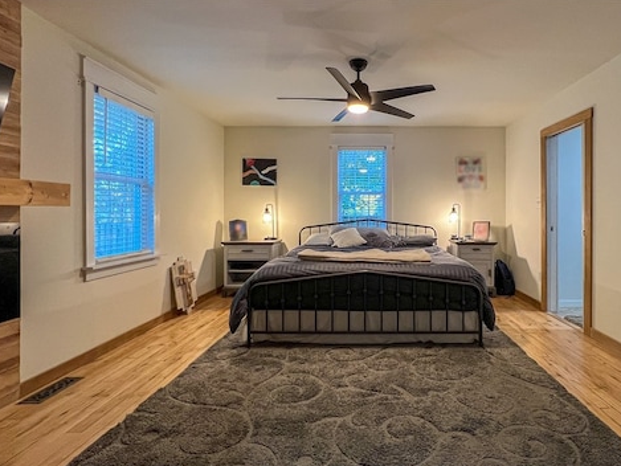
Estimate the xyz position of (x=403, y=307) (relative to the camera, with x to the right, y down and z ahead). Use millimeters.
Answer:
(781, 628, 3450)

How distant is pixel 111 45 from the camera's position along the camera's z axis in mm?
3416

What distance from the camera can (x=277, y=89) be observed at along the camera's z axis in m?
4.36

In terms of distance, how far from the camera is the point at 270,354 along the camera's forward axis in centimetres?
335

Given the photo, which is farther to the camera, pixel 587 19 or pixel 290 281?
pixel 290 281

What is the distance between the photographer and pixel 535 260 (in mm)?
4834

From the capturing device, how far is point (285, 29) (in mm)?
2946

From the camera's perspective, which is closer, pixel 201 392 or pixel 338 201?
pixel 201 392

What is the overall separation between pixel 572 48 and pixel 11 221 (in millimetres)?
4014

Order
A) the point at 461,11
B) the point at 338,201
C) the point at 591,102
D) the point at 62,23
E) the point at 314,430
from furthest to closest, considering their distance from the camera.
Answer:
1. the point at 338,201
2. the point at 591,102
3. the point at 62,23
4. the point at 461,11
5. the point at 314,430

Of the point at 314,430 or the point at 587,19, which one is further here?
the point at 587,19

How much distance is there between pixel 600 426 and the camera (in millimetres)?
2005

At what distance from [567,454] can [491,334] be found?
1966 millimetres

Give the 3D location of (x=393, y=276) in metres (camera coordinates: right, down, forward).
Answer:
(0.70, 0.36, 3.43)

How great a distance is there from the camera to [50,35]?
306cm

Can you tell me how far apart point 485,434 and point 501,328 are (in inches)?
84.9

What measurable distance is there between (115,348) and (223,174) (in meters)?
3.25

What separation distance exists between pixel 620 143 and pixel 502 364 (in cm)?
202

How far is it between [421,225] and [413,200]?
388 millimetres

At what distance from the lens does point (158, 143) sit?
4.51m

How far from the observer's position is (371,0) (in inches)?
98.2

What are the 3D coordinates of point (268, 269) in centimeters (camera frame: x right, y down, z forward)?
(-35, 31, 364)

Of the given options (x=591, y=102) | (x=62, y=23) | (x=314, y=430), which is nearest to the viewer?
(x=314, y=430)
